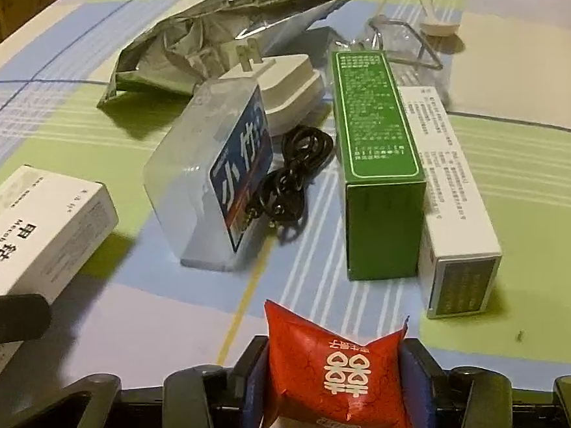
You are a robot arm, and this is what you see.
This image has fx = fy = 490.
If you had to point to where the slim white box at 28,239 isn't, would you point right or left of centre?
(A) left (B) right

B

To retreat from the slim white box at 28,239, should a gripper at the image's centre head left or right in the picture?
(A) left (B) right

B

